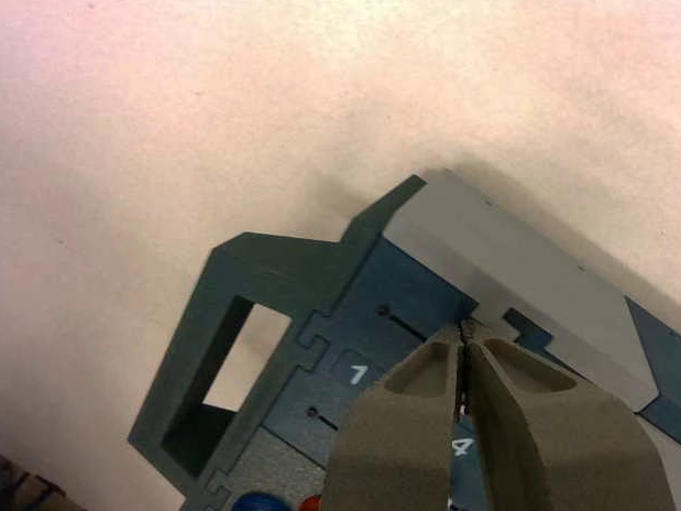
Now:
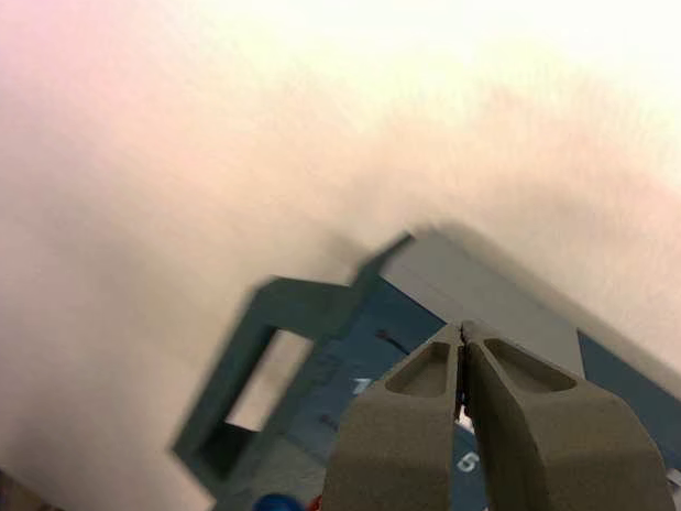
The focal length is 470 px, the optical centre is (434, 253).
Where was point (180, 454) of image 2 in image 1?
[145, 445]
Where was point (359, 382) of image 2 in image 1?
[353, 370]
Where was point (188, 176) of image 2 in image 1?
[142, 107]
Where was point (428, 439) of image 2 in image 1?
on the gripper
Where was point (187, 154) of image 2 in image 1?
[138, 79]
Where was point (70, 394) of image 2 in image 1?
[34, 361]
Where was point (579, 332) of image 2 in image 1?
[629, 300]
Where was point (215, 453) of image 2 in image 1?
[183, 448]
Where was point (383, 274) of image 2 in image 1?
[385, 233]
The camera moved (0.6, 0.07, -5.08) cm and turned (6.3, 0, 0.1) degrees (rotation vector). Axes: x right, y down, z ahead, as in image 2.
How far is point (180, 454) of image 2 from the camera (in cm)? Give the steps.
In image 1: (145, 445)
Lens distortion: small
Corrected for the turn = (145, 445) rotated by (-6.3, 0, -0.1) degrees = (130, 509)
Shift in y = 509 - 454 = 55 px
Pixels from centre = 509 - 253 = 256 px
Depth = (focal length × move down - pixels from centre × move ahead) / shift = (470 × 0.07 - 256 × (-5.08)) / 55 = (32.9 - (-1300.48)) / 55 = 1333.38 / 55 = 24.2 cm
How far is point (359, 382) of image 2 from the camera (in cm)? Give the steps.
In image 1: (353, 370)
Lens distortion: small
Corrected for the turn = (353, 370) rotated by (-6.3, 0, -0.1) degrees = (350, 427)
Shift in y = 427 - 382 = 45 px
Pixels from centre = 427 - 253 = 174 px
Depth = (focal length × move down - pixels from centre × move ahead) / shift = (470 × 0.07 - 174 × (-5.08)) / 45 = (32.9 - (-883.92)) / 45 = 916.82 / 45 = 20.4 cm
